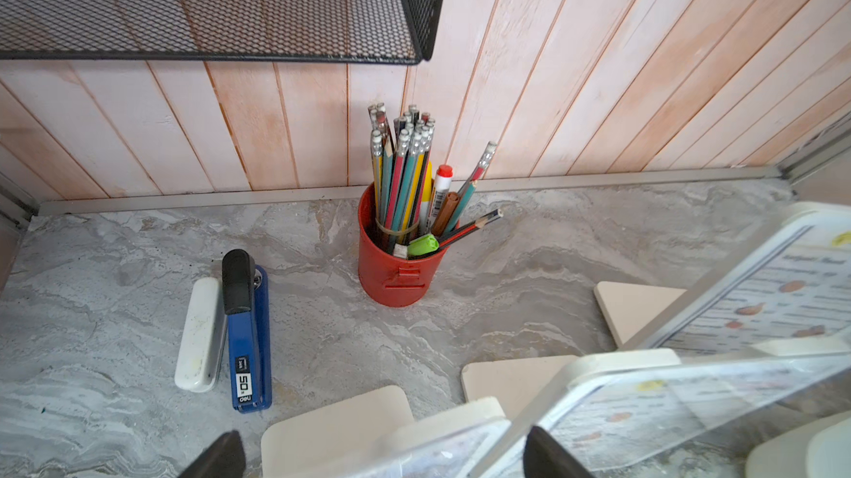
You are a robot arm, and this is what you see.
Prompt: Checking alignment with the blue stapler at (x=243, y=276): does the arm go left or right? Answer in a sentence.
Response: To reach the blue stapler at (x=243, y=276), the hand has to go left.

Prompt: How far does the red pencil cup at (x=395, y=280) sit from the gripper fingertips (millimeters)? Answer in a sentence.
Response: Measured at the fingertips, my distance to the red pencil cup at (x=395, y=280) is 219 mm.

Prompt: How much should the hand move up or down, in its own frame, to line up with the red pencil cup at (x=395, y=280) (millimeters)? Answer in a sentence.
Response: The up/down offset of the red pencil cup at (x=395, y=280) from the tool axis, in gripper coordinates, is 71 mm down.

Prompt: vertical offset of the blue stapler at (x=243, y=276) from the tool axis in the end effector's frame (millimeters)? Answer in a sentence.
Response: The TCP, moving up or down in the end effector's frame to center on the blue stapler at (x=243, y=276), needs to go 73 mm down.

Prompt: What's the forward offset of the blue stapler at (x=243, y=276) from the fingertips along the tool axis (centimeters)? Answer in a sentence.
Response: The gripper's remaining advance to be level with the blue stapler at (x=243, y=276) is 21.7 cm.

